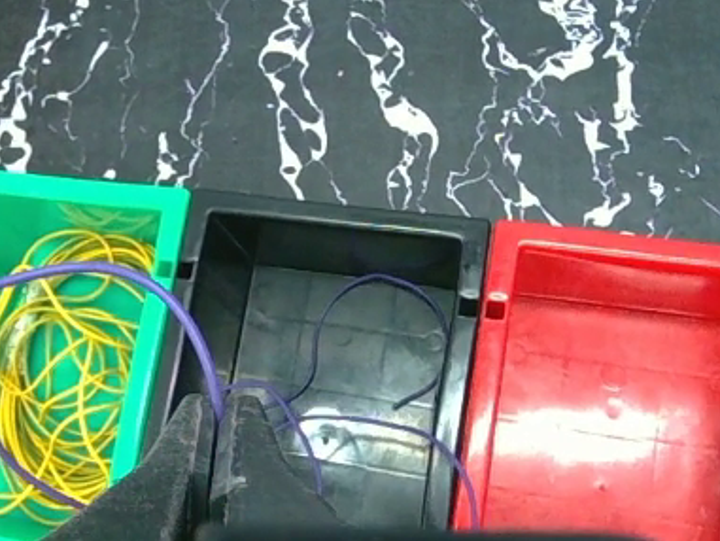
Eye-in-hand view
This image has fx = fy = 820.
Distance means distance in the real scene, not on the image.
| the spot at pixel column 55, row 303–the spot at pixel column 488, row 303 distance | 211 mm |
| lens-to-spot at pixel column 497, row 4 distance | 427 mm |
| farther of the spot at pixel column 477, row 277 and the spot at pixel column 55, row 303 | The spot at pixel column 55, row 303 |
